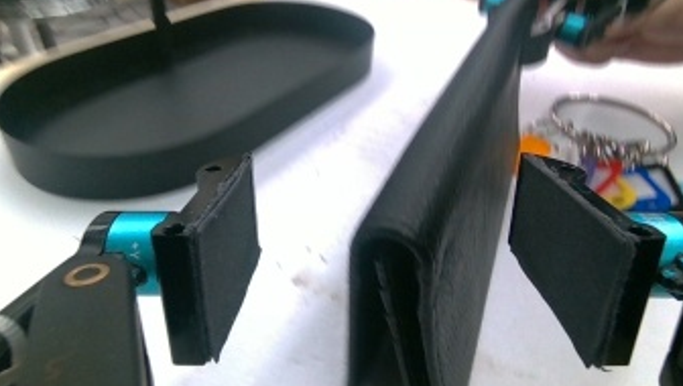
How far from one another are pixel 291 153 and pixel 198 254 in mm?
202

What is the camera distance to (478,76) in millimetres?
152

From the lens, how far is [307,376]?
6.46 inches

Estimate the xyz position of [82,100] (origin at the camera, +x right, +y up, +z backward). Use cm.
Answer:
(-18.2, 6.5, -30.7)

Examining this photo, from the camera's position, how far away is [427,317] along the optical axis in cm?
8.1

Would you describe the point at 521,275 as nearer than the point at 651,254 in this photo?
No

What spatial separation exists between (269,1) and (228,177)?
1.223ft

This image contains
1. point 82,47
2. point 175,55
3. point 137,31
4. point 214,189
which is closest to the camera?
point 214,189

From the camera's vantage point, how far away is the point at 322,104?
0.319 meters

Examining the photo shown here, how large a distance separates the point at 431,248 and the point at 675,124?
14.44 inches

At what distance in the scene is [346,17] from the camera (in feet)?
1.326

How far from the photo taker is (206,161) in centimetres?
24.0

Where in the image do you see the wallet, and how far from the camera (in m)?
(442, 232), 0.083 m

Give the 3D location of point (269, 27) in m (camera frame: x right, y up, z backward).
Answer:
(-0.072, 0.164, -0.432)

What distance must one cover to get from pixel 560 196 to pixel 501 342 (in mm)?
114

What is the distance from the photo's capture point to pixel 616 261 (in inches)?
2.75

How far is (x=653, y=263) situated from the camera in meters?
0.069

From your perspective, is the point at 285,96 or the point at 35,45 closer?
the point at 285,96
